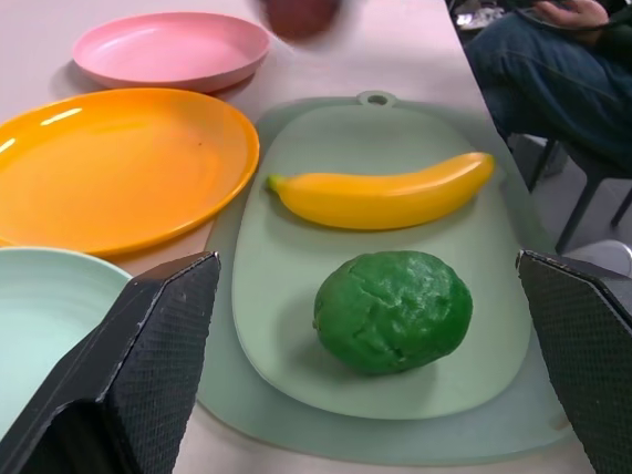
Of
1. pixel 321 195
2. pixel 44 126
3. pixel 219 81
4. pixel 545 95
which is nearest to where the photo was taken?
pixel 321 195

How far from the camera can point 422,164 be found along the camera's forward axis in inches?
13.02

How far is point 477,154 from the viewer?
0.29 meters

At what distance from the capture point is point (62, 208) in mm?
288

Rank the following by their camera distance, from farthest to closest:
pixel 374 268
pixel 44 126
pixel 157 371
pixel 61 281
pixel 44 126
pixel 61 281
pixel 374 268
pixel 157 371

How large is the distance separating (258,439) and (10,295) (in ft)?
0.49

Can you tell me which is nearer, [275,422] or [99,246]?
[275,422]

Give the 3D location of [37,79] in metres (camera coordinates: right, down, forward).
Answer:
(-0.276, -0.157, 0.433)

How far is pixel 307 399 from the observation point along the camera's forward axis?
19.5 cm

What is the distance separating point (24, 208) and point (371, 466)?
262 mm

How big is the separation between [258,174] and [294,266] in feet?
0.30

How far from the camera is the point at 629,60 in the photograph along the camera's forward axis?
78.3 cm

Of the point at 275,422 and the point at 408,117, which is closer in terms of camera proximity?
the point at 275,422

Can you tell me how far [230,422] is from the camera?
189mm

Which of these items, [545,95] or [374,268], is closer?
[374,268]

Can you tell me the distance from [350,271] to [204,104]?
245 mm

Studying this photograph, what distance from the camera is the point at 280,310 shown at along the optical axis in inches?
8.99

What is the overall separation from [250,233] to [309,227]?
0.120 ft

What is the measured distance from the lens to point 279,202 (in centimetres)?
29.2

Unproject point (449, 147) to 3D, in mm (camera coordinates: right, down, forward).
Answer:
(109, -72, 349)

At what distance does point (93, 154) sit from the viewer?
13.19 inches

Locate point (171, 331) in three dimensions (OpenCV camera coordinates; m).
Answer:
(-0.024, 0.016, 0.074)

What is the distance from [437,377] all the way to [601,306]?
14.3 cm
